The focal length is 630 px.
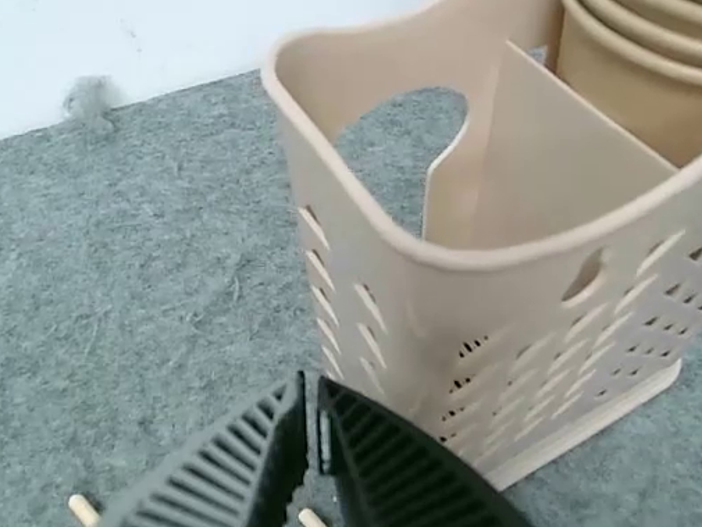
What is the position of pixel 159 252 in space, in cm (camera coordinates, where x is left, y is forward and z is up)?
(9.3, 30.7, 0.5)

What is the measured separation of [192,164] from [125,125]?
56 millimetres

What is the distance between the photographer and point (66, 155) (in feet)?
1.170

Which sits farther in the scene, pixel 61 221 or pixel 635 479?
pixel 61 221

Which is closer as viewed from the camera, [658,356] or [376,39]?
[376,39]

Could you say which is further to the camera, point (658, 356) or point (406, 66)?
point (658, 356)

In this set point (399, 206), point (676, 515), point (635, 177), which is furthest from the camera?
point (399, 206)

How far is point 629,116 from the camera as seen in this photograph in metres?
0.144

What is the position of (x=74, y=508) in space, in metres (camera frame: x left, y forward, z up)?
(0.100, 0.228, -0.089)

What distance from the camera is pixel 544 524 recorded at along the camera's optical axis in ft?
0.699

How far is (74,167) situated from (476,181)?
244mm

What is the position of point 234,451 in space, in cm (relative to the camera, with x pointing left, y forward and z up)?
(1.9, 9.9, -3.0)

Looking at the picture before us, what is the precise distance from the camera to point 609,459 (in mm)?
225

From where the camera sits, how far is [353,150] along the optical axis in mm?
339

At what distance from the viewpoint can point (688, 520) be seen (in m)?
0.210

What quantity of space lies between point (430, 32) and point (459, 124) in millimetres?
195

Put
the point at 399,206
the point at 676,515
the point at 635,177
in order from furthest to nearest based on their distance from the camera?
the point at 399,206 → the point at 676,515 → the point at 635,177

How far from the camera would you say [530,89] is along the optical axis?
164 millimetres

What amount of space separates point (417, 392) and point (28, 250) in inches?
9.64

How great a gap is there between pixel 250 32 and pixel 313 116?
0.279 metres

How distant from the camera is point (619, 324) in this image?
0.161 m

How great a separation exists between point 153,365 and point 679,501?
20.8 cm

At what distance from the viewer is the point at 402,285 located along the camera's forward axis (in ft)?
0.357
